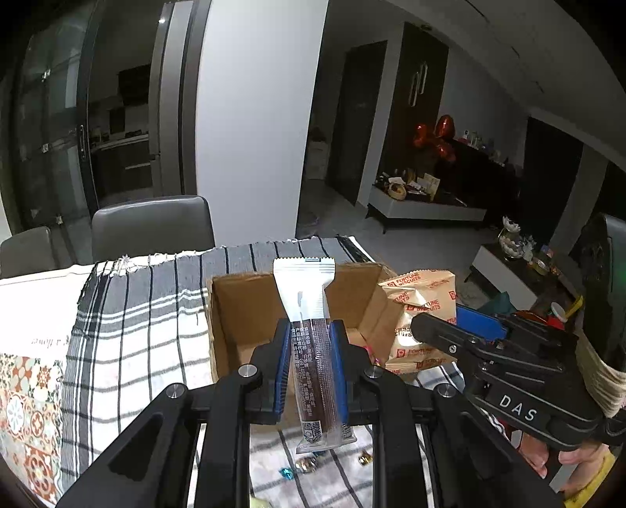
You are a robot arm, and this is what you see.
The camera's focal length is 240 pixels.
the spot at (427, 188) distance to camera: 2306 millimetres
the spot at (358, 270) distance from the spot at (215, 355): 209 millimetres
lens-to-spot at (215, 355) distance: 182 millimetres
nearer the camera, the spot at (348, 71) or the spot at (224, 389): the spot at (224, 389)
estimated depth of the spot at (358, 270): 316 millimetres
